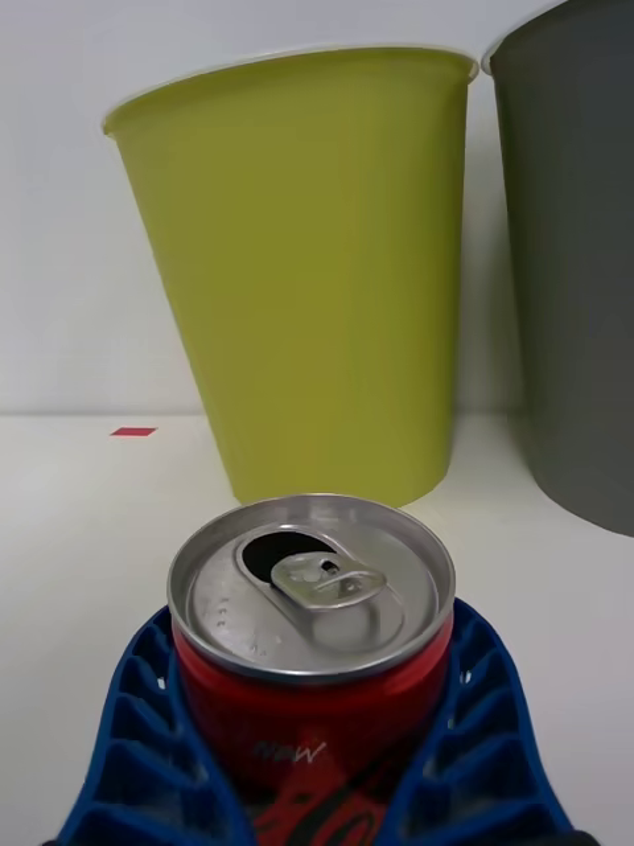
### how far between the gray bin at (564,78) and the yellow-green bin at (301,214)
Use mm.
114 mm

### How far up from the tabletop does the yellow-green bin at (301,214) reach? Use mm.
226 mm

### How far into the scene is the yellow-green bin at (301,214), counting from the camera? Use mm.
233 mm

